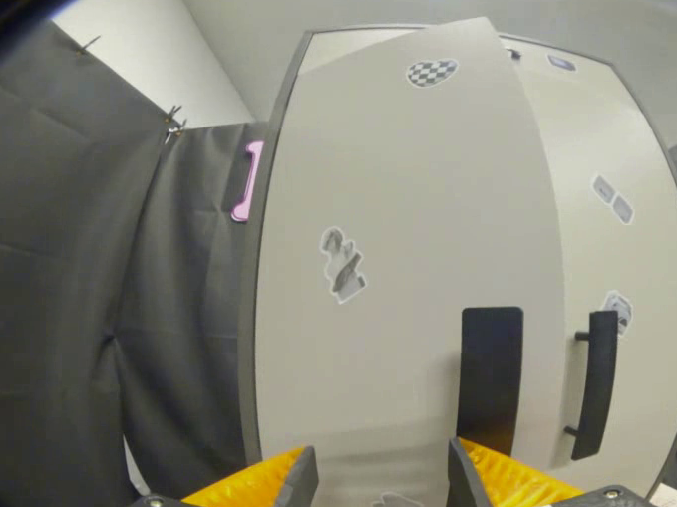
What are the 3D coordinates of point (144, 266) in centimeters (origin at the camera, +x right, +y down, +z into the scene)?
(-70.3, 3.2, 99.6)

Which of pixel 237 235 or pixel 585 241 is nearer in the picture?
pixel 585 241

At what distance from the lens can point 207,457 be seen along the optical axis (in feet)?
2.56

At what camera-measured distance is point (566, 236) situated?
218mm

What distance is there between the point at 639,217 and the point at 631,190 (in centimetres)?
3.5

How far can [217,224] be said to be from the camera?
1.09 meters

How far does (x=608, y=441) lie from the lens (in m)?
0.16

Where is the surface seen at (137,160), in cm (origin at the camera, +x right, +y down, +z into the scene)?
(-84.2, -45.2, 108.0)

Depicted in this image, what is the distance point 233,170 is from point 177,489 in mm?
1400

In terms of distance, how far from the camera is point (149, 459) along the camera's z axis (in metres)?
0.74

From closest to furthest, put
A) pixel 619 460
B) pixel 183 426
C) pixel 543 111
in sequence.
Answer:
pixel 619 460, pixel 543 111, pixel 183 426

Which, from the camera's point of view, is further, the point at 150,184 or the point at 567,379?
the point at 150,184

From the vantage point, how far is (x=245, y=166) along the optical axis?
1231 millimetres

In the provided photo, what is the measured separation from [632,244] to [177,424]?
47.17 inches

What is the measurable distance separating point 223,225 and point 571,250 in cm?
107.2

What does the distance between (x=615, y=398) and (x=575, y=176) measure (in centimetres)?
24.2

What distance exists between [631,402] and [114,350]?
1277mm

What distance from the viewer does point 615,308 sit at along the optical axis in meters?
0.20

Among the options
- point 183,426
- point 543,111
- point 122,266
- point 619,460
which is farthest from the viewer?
point 122,266

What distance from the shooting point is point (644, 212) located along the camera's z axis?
21.6 cm

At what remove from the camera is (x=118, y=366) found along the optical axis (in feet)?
2.75

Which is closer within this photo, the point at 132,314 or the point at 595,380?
the point at 595,380

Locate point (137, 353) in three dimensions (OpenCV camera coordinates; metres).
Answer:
(-0.690, 0.347, 0.867)
